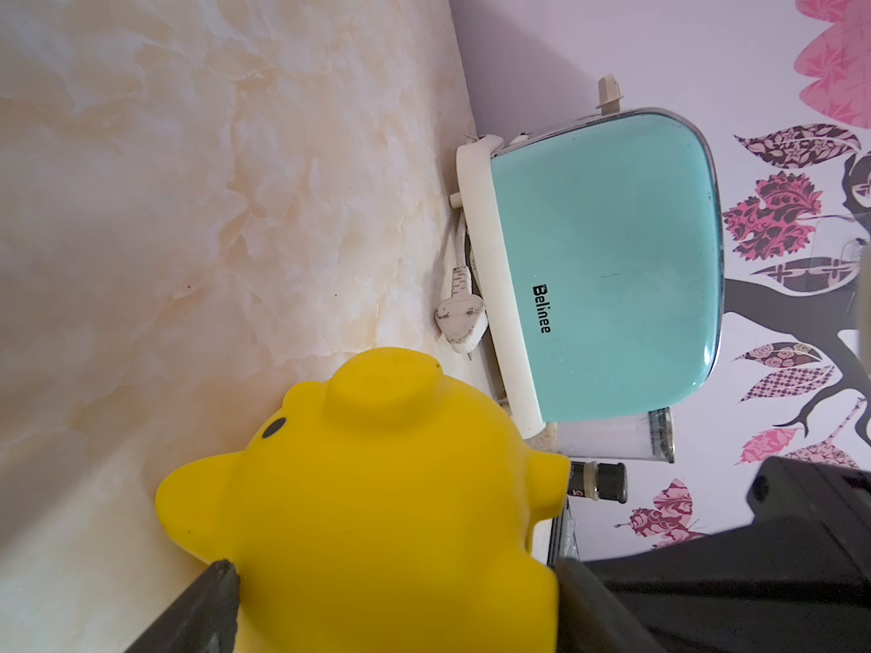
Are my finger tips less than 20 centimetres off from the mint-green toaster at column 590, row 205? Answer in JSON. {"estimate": false}
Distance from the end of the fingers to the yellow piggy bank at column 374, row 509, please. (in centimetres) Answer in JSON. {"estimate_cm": 1.7}
